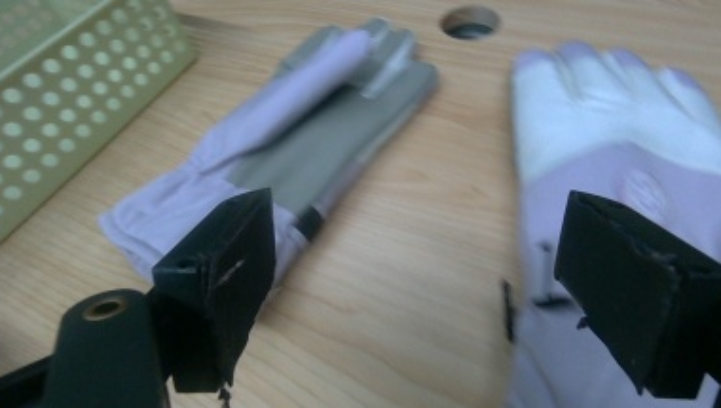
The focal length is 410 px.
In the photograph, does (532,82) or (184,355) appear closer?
(184,355)

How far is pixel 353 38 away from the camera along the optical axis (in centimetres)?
24.8

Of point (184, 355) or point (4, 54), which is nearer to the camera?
point (184, 355)

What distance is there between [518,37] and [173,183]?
0.274 meters

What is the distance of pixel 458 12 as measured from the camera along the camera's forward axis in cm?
35.5

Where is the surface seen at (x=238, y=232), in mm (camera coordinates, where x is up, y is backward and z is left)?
(-5, -79, 23)

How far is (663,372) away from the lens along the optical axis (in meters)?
0.068

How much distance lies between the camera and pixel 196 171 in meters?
0.248

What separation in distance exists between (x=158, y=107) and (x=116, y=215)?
0.141 metres

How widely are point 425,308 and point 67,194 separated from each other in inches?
10.55

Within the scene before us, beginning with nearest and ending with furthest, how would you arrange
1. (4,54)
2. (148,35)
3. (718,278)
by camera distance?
(718,278)
(148,35)
(4,54)

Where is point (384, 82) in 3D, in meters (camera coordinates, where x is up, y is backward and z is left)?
(0.084, -0.281, -0.017)

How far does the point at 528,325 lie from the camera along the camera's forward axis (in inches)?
6.76

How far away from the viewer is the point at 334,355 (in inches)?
8.07

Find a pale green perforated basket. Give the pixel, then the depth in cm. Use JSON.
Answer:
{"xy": [59, 92], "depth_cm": 28.3}

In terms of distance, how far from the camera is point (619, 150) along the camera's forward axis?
0.198m

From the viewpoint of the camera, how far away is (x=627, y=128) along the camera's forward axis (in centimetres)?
20.7

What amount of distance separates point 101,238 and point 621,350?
295 millimetres
